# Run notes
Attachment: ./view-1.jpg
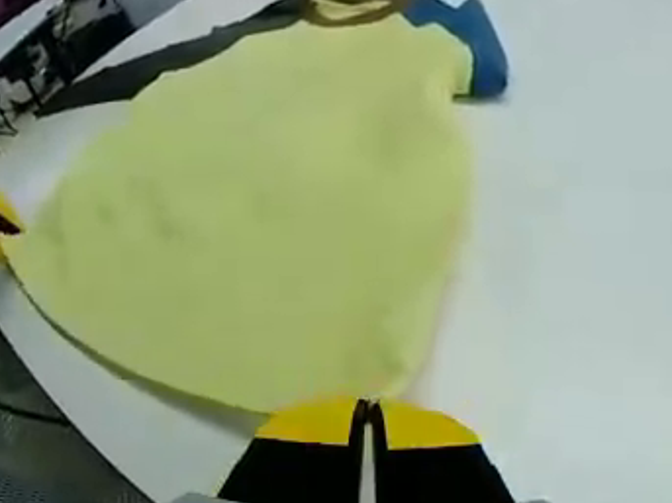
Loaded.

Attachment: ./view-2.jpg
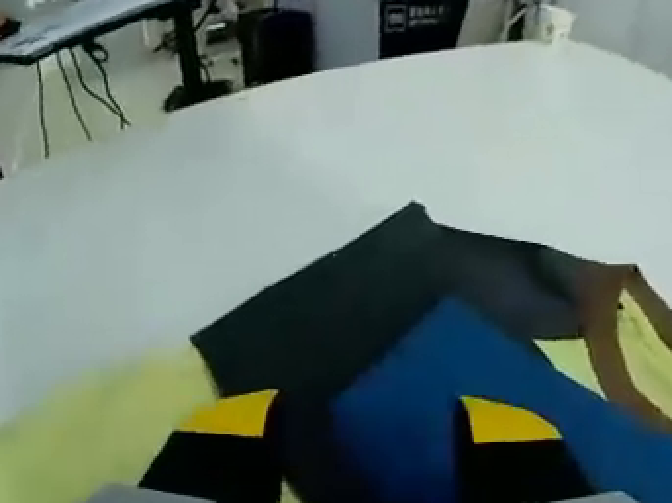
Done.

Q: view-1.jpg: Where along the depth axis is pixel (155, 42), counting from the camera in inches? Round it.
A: 22
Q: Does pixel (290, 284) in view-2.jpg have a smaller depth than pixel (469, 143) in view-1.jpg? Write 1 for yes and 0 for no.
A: 1
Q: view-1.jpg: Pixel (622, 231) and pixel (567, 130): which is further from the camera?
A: pixel (567, 130)
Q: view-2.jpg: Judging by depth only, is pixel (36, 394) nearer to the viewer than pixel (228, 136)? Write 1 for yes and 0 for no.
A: 1
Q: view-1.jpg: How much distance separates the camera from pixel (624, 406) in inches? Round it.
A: 5
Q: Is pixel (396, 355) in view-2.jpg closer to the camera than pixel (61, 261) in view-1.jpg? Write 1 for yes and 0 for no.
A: 1
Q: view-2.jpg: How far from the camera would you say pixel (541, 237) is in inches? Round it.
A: 10
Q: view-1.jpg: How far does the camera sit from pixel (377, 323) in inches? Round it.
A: 7
